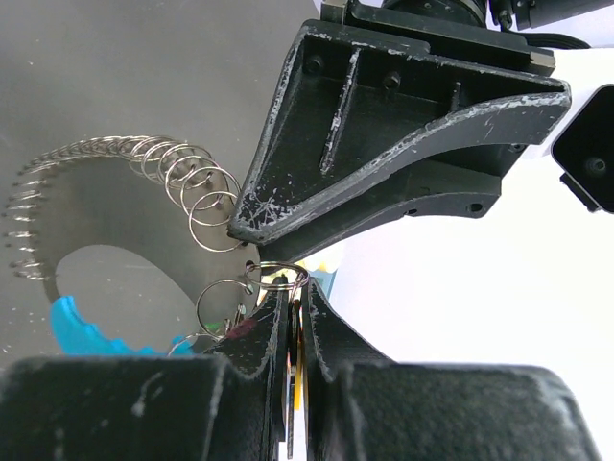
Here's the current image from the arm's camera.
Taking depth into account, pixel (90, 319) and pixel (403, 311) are 553 mm apart.
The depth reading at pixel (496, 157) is 164 mm.
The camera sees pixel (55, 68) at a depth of 341 mm.
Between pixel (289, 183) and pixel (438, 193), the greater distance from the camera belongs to pixel (438, 193).
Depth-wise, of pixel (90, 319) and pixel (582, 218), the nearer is pixel (90, 319).
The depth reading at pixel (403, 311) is 748 mm.
